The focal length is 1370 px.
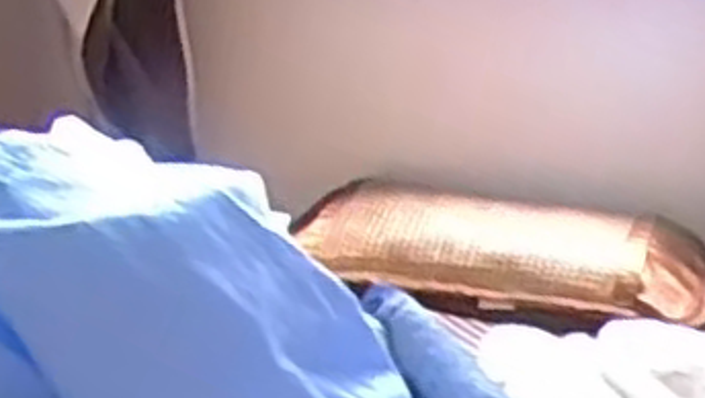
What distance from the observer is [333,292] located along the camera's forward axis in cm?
63.0

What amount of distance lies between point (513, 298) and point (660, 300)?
13.8 centimetres

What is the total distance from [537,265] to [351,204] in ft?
0.761

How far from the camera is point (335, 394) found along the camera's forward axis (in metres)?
0.600

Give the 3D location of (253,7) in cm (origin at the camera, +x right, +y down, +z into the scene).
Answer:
(-9.7, -18.9, 138.0)

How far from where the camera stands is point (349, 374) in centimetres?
61.8

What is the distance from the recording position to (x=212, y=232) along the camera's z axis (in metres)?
0.610

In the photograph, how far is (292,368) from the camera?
594mm

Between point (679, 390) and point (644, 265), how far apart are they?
514 millimetres

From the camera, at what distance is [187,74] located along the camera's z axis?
135.4 centimetres

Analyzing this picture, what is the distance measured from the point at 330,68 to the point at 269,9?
96 mm

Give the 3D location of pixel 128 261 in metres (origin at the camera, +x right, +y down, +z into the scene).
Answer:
(-0.096, 0.027, 0.603)

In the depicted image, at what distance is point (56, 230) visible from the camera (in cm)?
61.1

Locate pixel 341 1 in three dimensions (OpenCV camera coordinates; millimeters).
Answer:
(-10, -203, 1428)

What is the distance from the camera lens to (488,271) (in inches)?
51.00

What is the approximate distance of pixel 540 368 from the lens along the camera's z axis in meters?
0.828
